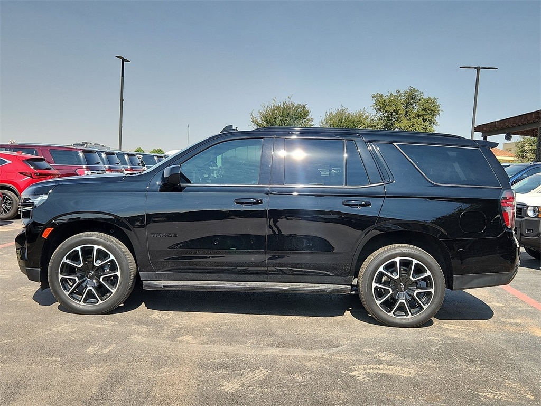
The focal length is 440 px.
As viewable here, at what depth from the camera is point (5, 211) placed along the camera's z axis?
36.0 ft

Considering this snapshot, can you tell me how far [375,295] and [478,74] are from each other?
23223 millimetres

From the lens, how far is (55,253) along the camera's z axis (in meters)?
4.16

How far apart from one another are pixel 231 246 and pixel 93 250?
1.33m

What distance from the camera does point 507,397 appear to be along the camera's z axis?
2.89 m

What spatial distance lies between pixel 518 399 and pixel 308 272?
6.22 feet

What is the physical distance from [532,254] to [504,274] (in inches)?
167

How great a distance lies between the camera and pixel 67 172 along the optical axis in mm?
12312

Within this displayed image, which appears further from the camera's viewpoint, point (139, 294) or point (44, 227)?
point (139, 294)

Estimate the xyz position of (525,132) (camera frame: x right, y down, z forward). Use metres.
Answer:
(16.33, -4.51, 27.94)

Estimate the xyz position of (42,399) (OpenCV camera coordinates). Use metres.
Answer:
(-1.43, 1.23, 2.74)

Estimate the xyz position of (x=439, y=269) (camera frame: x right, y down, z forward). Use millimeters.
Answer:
(1578, 620, 4086)

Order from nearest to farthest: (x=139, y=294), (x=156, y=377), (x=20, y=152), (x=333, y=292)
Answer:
(x=156, y=377)
(x=333, y=292)
(x=139, y=294)
(x=20, y=152)

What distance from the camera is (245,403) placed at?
2.76 metres

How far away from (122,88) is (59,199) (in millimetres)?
20672

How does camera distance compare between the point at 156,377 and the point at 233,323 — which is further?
the point at 233,323

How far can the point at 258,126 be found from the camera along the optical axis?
38.0 m

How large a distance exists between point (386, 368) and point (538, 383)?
104cm

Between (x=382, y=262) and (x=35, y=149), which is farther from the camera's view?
(x=35, y=149)

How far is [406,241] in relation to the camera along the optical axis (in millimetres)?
4281

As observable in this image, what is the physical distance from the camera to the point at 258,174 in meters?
4.20

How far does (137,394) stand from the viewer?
282cm

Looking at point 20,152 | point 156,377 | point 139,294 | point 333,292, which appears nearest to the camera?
point 156,377
